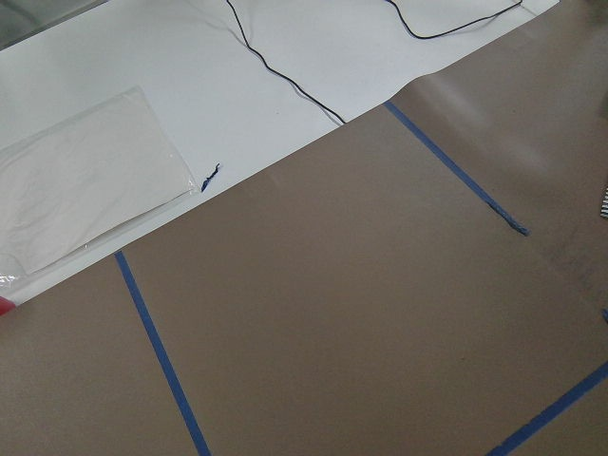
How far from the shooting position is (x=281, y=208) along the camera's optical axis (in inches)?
21.38

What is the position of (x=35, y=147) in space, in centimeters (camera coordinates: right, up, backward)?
(-47.8, 14.7, -78.4)

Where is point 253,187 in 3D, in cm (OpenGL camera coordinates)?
(-6.5, 5.5, -56.3)

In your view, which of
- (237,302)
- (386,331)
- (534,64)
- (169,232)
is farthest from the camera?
(534,64)

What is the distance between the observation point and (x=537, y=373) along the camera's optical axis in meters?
0.420

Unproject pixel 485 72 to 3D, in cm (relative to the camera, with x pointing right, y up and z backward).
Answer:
(25.2, 21.9, -61.3)

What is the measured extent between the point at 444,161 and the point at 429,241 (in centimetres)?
11.4

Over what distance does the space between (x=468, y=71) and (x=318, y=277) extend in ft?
1.210

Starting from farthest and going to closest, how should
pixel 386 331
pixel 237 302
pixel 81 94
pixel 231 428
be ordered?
pixel 81 94 > pixel 237 302 > pixel 386 331 > pixel 231 428

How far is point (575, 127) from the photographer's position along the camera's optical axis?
0.551 meters

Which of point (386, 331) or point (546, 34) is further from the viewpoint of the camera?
point (546, 34)

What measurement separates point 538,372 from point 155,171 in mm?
607

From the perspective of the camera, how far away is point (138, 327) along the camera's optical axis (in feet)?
1.604

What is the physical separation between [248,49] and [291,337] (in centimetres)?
60.6

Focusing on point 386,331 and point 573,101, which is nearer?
point 386,331

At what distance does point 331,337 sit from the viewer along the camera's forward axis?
1.507 ft

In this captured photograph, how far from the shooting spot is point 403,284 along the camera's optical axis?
47.8 centimetres

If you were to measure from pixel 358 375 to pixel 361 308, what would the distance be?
2.74 inches

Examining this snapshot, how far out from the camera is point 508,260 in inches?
18.82

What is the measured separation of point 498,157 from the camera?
54.3cm

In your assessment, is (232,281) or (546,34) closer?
(232,281)

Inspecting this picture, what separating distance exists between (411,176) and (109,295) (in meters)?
0.386

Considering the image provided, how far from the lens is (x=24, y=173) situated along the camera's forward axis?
2.482ft
